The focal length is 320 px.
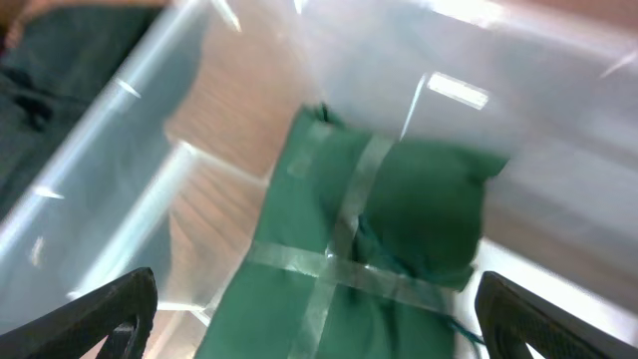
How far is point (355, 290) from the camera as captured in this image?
0.529 ft

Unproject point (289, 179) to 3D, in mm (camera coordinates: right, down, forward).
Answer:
(-16, 1, 194)

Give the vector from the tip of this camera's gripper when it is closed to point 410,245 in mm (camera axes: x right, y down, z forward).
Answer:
(47, -1, 65)

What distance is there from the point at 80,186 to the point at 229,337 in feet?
0.67

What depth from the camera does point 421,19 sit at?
0.26 metres

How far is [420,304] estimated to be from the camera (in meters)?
0.15

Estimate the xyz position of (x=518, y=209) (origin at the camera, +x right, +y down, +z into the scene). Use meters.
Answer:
(0.131, 0.021, 0.207)

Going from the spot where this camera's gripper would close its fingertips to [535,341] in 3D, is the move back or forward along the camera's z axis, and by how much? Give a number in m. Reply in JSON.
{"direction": "back", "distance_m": 0.023}

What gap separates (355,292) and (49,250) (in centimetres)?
27.1

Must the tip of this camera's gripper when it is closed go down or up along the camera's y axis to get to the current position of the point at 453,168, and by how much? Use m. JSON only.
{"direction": "up", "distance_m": 0.040}

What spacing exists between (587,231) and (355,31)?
0.22 meters

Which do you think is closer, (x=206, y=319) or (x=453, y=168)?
(x=453, y=168)

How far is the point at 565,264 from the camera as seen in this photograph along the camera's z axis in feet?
0.63

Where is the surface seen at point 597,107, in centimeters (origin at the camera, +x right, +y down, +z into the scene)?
(19.0, -4.8, 21.6)

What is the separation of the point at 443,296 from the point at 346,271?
0.157 ft

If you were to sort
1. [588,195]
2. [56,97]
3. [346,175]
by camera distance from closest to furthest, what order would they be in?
[346,175]
[588,195]
[56,97]

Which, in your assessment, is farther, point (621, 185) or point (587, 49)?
point (587, 49)

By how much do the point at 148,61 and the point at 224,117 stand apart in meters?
0.09

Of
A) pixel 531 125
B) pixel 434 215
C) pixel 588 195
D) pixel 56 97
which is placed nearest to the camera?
pixel 434 215

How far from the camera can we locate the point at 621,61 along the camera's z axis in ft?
0.73

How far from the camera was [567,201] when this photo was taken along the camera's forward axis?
203 millimetres

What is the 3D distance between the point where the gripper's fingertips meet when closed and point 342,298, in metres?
0.07

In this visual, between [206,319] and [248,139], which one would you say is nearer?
[206,319]

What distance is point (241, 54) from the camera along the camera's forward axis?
0.959 ft

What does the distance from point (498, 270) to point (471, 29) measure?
182 mm

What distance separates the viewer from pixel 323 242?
17.6cm

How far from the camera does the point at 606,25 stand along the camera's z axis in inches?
9.08
